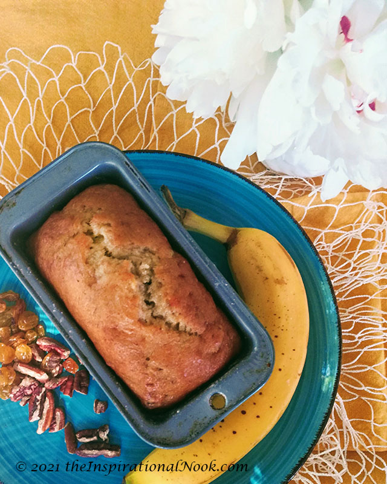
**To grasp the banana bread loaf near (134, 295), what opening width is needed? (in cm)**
about 6.3 centimeters

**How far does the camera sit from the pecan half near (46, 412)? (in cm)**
about 37.6 centimeters

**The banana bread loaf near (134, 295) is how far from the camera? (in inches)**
about 12.7 inches

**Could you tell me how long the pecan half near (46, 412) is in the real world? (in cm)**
about 2.6 centimeters

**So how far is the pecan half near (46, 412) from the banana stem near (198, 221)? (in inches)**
about 5.8 inches

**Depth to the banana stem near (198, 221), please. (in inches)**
about 14.5 inches

